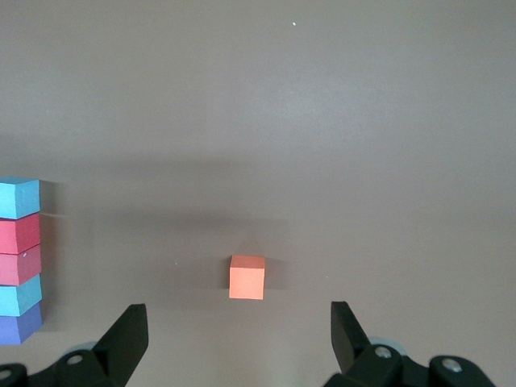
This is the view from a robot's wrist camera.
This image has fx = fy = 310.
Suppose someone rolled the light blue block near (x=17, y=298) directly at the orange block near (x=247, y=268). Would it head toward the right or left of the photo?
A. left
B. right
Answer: B
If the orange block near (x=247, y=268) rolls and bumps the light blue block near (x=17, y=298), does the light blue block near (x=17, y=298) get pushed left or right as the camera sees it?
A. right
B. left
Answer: B
